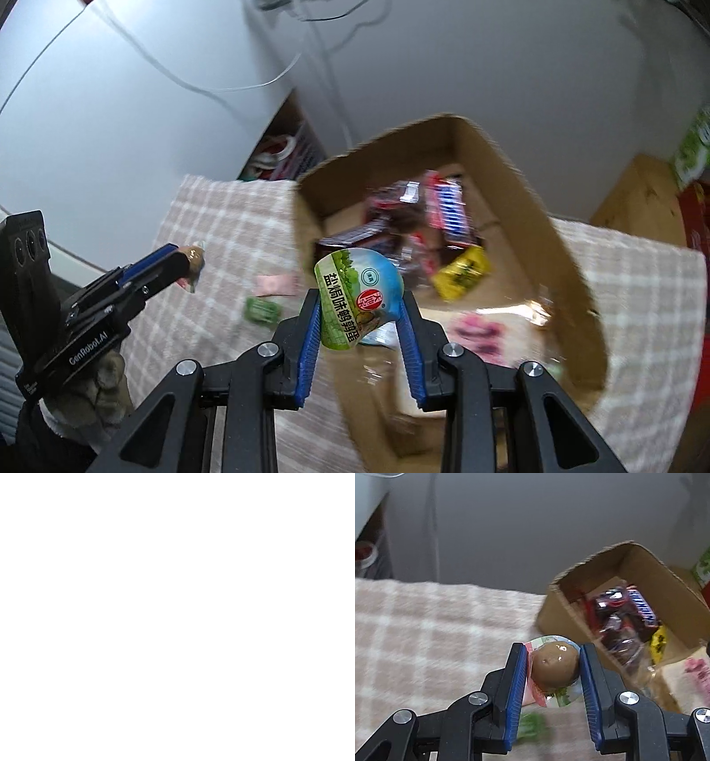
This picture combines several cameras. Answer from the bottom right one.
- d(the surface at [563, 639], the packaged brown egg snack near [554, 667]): 2.1cm
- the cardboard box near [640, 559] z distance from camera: 31.2cm
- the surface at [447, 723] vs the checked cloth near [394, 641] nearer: the surface at [447, 723]
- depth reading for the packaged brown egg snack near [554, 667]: 11.9cm
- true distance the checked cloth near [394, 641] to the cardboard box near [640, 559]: 31.1cm
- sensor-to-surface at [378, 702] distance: 18.4cm
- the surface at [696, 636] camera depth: 29.2cm
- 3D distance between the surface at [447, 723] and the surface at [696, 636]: 33.2cm
